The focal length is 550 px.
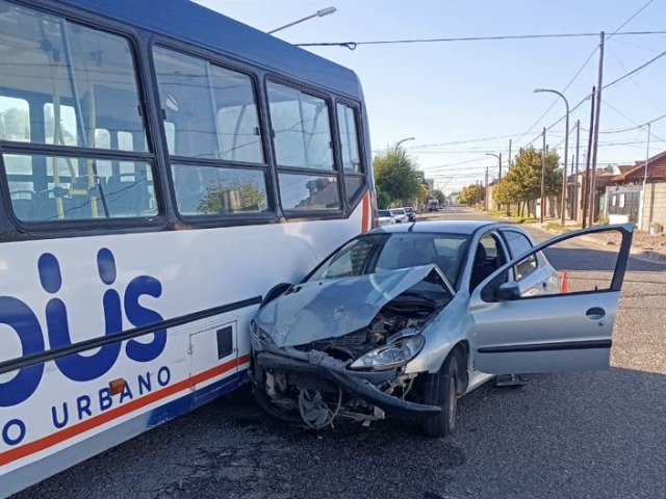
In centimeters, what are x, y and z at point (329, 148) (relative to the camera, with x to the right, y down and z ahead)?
(-4, -109, 590)

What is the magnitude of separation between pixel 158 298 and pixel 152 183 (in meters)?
0.77

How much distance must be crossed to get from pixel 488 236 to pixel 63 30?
405 centimetres

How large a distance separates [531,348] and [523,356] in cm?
9

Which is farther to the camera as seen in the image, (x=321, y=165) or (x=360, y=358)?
(x=321, y=165)

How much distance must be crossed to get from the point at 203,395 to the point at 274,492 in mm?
921

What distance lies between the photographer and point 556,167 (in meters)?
48.2

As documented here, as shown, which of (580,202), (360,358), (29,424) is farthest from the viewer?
(580,202)

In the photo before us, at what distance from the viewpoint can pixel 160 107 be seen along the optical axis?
3699mm

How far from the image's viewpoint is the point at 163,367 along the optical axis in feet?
11.9

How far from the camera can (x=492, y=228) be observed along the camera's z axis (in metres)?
5.62

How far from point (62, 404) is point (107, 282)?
71 centimetres

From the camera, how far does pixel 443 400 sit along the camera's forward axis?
404cm

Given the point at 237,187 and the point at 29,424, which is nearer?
the point at 29,424

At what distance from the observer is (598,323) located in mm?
4414

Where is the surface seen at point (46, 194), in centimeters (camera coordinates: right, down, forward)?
(-156, -30, 299)

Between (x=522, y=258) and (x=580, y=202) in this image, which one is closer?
(x=522, y=258)

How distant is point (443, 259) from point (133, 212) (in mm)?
2817

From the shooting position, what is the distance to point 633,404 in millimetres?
4871

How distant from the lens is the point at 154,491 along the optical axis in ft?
11.5

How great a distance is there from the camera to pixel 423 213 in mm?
78062

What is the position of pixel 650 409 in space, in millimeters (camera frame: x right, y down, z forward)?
(2751, 1382, 4758)

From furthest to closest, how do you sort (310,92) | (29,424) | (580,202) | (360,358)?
(580,202), (310,92), (360,358), (29,424)
